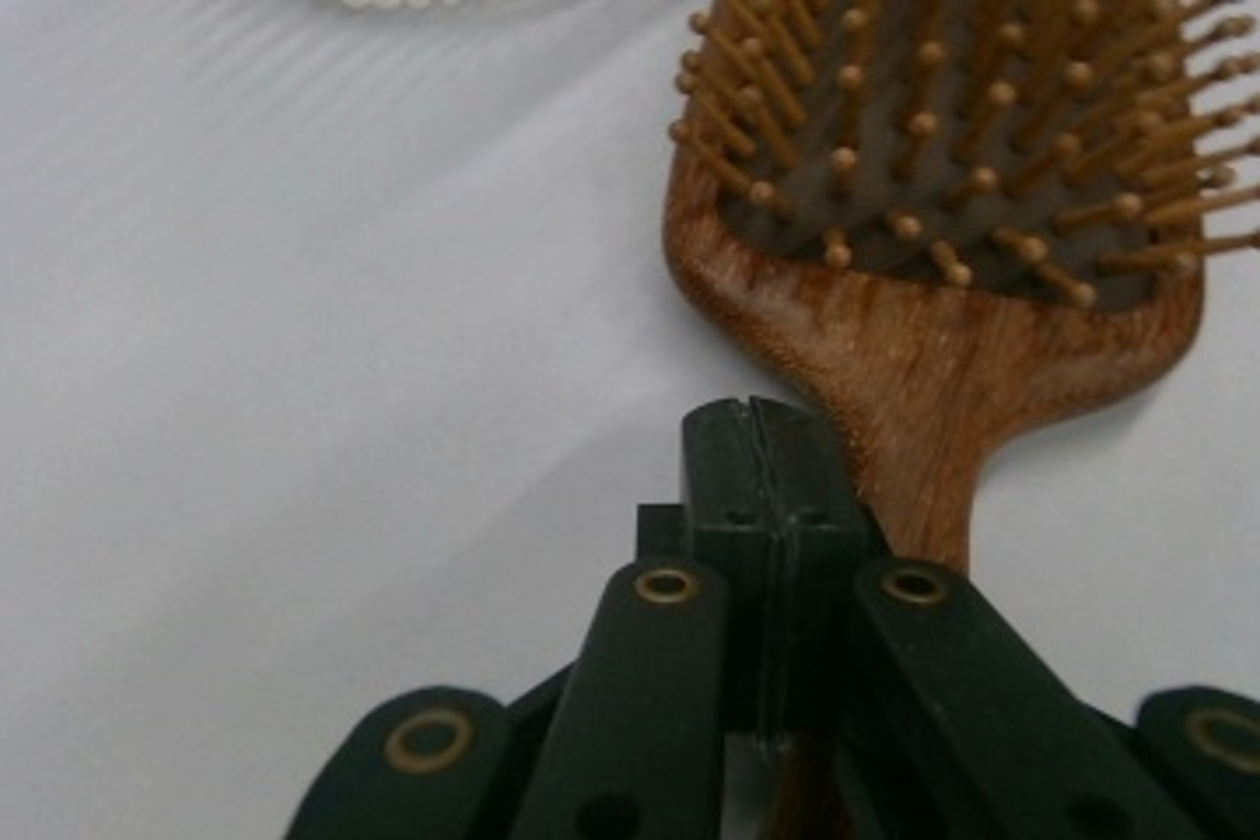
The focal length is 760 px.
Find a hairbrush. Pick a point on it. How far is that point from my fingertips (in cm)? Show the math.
Where the fingertips would meet: at (730, 470), depth ~ 11.4 cm
Hairbrush: at (950, 180), depth ~ 10.0 cm
Forward = object depth - fingertip depth = 10.0 - 11.4 = -1.4 cm
Right of the fingertips ~ 2.8 cm
Down from the fingertips ~ -3.9 cm
Total distance = sqrt(forward**2 + right**2 + down**2) = sqrt((-1.4)**2 + 2.8**2 + (-3.9)**2) = 5.0 cm
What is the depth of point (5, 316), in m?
0.128
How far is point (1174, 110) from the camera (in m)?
0.099
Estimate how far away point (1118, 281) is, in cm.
9.7
